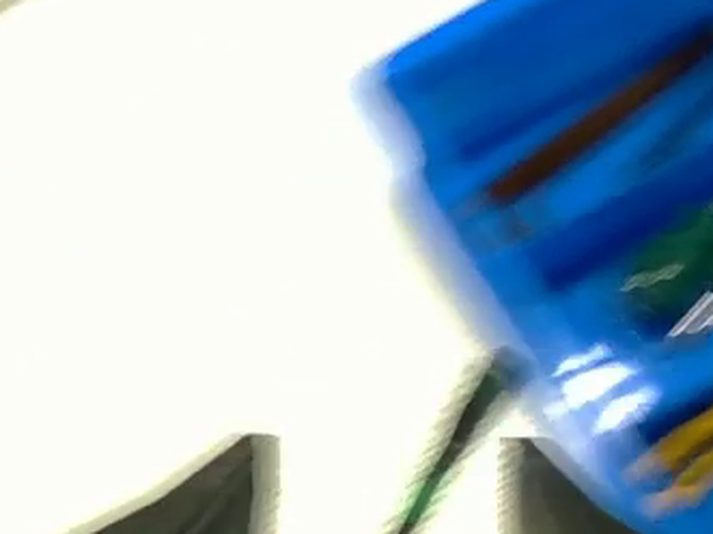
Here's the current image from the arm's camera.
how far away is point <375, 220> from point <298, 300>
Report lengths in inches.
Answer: roughly 2.1 inches
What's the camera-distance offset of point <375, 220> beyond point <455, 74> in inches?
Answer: roughly 2.2 inches
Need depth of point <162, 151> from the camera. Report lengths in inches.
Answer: roughly 17.8 inches
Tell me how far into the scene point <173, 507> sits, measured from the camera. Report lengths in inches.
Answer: roughly 4.9 inches
